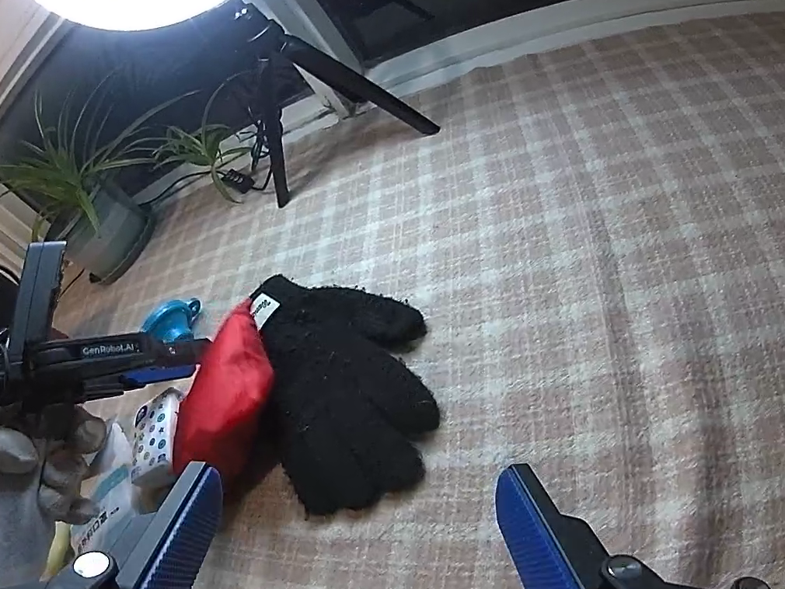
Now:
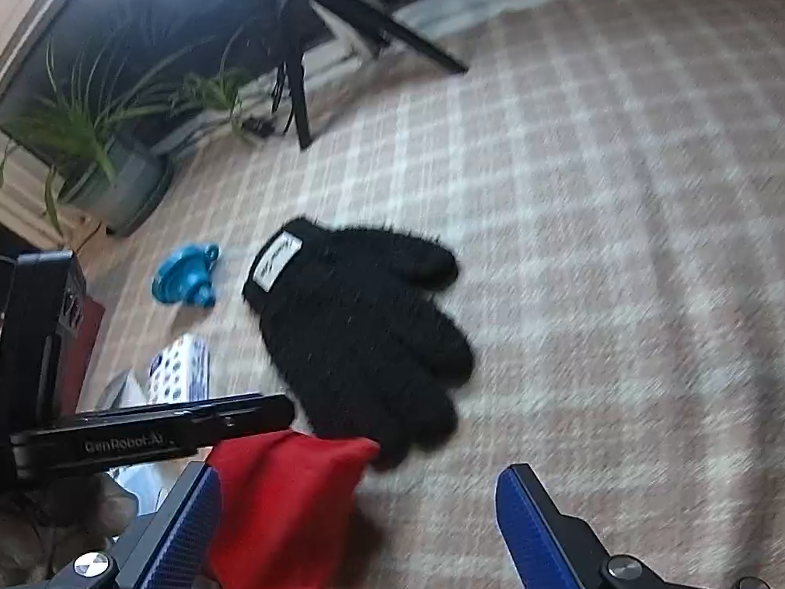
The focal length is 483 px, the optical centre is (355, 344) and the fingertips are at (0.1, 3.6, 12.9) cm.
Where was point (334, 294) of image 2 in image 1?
[310, 354]
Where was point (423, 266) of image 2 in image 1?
[393, 328]
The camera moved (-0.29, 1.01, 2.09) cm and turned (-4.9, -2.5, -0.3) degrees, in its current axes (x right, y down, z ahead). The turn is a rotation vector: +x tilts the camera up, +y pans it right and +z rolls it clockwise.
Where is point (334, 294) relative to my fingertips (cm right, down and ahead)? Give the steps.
Match in image 1: (310, 354)
Lens distortion: small
Without the rotation = (310, 354) rotated by (4.9, 2.5, 0.3) degrees = (331, 312)
Parallax in y = 312 - 294 = 18 px
Pixels from centre = 312 - 344 = -32 px
Depth = (focal length · move down - pixels from centre · move ahead) / parallax = (483 · 1.01 - (-32) · 2.09) / 18 = (487.83 - (-66.88)) / 18 = 554.71 / 18 = 30.8 cm
Right of the camera = (x - centre x) · depth / focal length = (334 - 355) · 30.8 / 483 = -1.3 cm
Down from the camera = (y - centre y) · depth / focal length = (294 - 344) · 30.8 / 483 = -3.2 cm
Offset = (right, down, depth) - fingertips = (-1.3, -3.2, 30.8) - (0.1, 3.6, 12.9) = (-1.4, -6.8, 17.9) cm
Between the fingers? no
